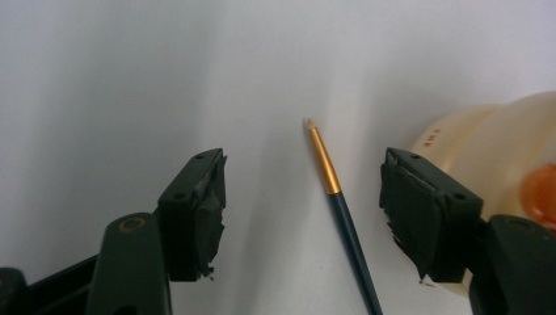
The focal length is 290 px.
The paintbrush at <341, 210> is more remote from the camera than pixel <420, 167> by 63 millimetres.
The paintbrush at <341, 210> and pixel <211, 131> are 78 millimetres apart.
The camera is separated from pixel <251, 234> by 146 millimetres.
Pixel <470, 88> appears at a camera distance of 171 millimetres.
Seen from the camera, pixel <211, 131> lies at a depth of 141 millimetres.
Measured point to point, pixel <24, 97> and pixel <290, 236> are 140 millimetres apart.
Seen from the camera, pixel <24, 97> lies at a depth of 125 millimetres.
